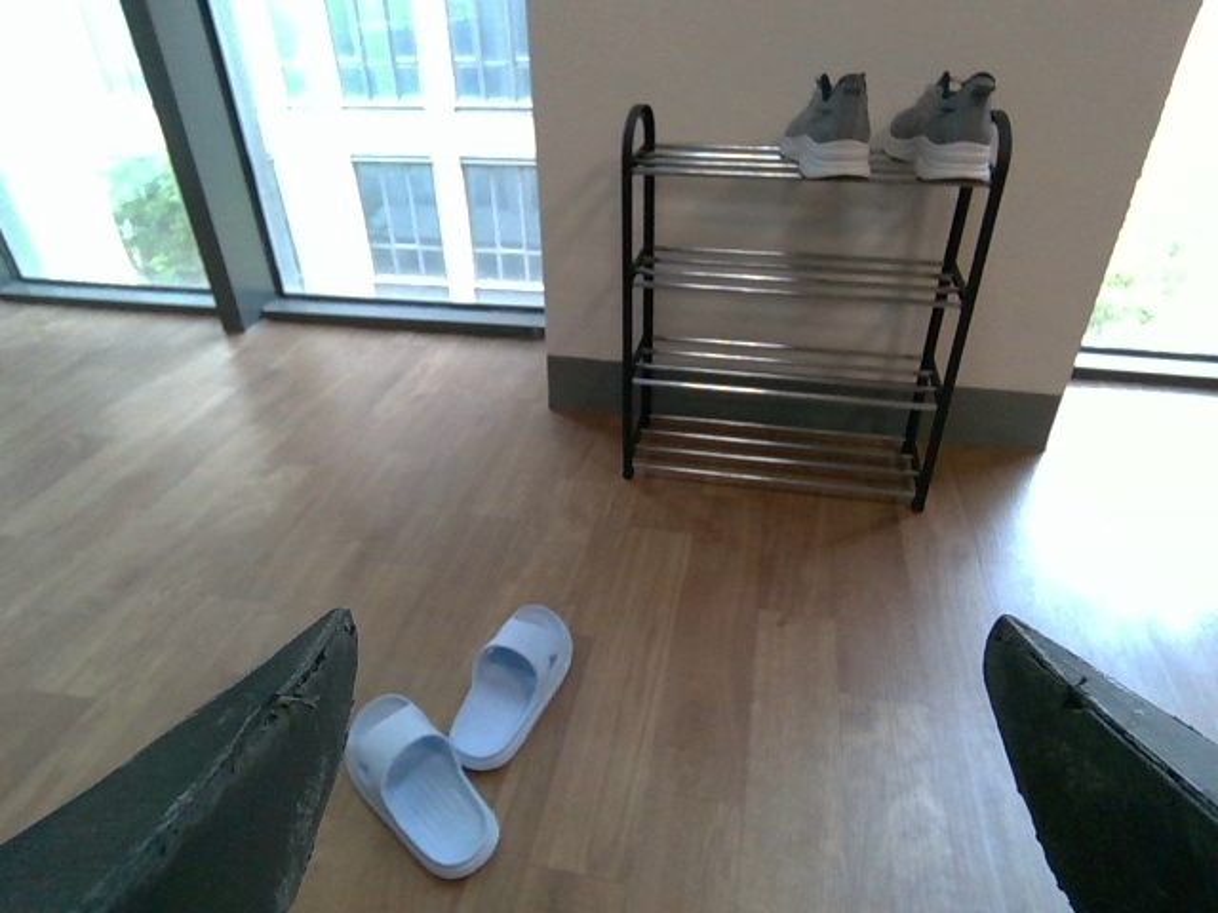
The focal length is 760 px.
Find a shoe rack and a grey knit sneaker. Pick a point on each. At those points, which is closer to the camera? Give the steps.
Shoe rack: pixel (657, 413), depth ≈ 133.6 cm
Grey knit sneaker: pixel (826, 137), depth ≈ 89.7 cm
Depths: 89.7 < 133.6
Closer to the camera: grey knit sneaker
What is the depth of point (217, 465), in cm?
120.1
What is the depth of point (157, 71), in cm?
147.9
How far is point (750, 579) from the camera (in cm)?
96.5
